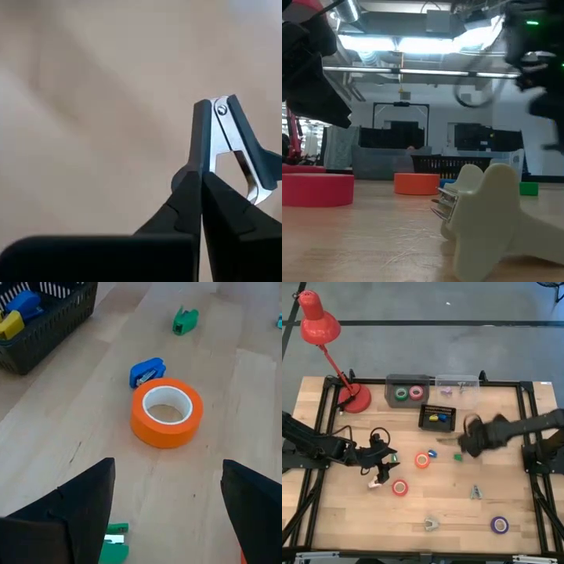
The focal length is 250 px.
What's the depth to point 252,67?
22 cm
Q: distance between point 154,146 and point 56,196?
7 cm
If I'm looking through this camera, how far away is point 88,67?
18 cm
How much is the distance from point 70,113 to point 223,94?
12 cm
